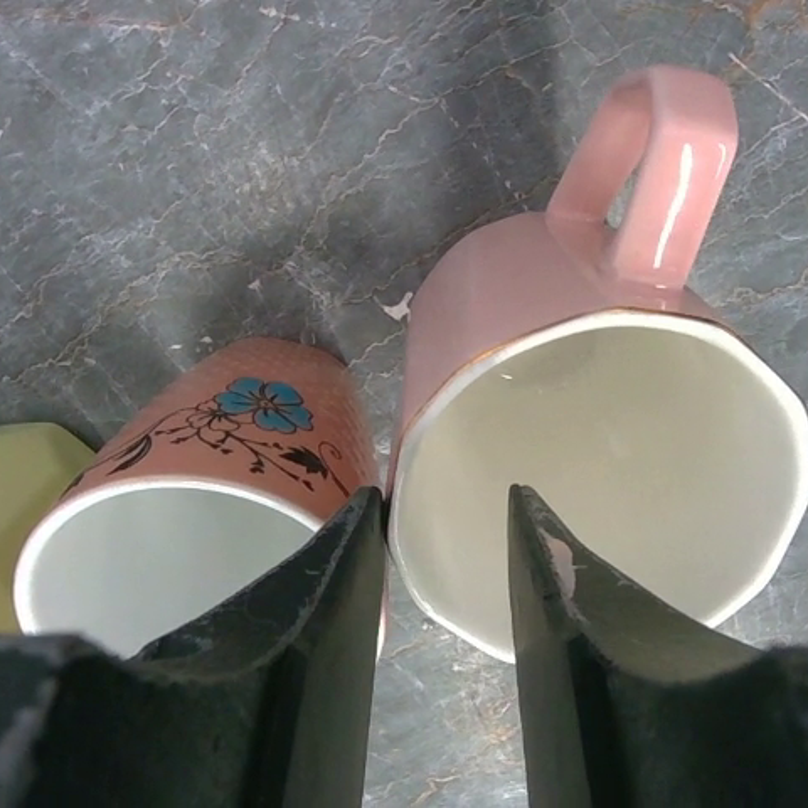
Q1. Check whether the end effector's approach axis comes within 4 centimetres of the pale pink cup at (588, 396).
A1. nope

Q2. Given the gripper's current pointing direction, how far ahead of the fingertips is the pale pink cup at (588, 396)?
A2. about 5.5 centimetres

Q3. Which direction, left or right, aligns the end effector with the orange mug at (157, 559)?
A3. left

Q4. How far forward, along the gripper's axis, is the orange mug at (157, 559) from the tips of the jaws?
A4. about 1.7 centimetres

